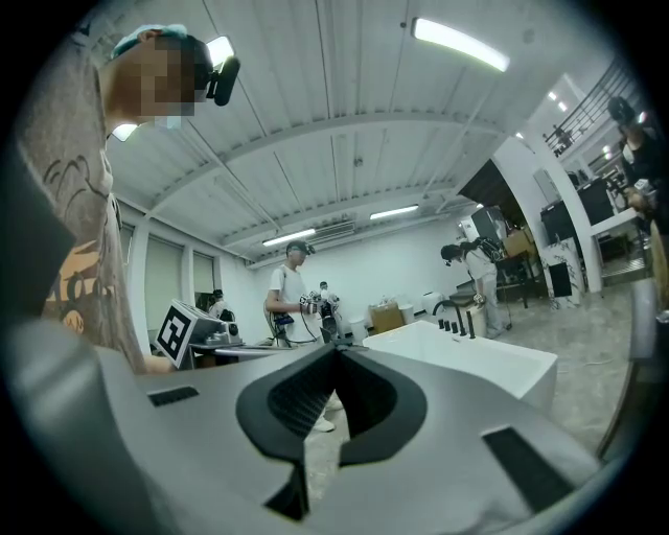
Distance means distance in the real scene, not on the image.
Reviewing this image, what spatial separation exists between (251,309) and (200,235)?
2272mm

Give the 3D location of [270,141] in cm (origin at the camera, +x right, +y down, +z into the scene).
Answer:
(-69.7, -130.9, 135.6)

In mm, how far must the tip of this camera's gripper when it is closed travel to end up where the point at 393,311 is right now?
3669

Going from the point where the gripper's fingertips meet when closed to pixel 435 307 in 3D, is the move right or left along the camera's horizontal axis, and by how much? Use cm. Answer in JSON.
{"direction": "right", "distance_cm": 73.3}

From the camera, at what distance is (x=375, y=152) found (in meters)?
2.001

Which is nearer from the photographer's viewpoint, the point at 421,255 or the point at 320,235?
the point at 320,235

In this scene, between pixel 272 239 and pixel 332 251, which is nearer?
pixel 272 239

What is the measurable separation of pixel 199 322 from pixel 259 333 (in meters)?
4.533

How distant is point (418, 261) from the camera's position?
13.943 feet

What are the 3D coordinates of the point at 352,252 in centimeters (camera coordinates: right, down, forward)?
(48.8, -33.7, 443.9)

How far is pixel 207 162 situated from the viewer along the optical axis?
1.391 m

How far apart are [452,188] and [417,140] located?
6.203 ft

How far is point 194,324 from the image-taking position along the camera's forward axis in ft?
0.461

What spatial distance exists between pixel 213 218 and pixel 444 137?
416.7 centimetres

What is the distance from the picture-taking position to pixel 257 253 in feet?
14.371

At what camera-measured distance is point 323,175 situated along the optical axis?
2.266 metres

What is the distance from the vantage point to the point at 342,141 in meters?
1.726

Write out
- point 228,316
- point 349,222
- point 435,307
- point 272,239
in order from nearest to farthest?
point 435,307 < point 228,316 < point 272,239 < point 349,222

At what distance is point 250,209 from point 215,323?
2.958 metres

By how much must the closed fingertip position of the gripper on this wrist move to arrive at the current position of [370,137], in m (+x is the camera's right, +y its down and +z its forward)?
(0.470, -1.736, 1.622)

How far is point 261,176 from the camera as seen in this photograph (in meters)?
1.935

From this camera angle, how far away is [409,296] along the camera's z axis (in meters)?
4.072

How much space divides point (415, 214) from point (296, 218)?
11.218 ft

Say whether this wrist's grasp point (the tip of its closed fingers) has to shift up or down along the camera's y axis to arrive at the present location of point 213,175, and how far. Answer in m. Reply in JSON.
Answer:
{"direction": "up", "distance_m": 1.100}

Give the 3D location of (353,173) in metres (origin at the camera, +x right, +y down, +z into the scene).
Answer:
(0.300, -1.490, 2.378)

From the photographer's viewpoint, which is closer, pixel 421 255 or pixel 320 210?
pixel 320 210

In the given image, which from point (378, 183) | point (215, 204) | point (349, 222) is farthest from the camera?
point (349, 222)
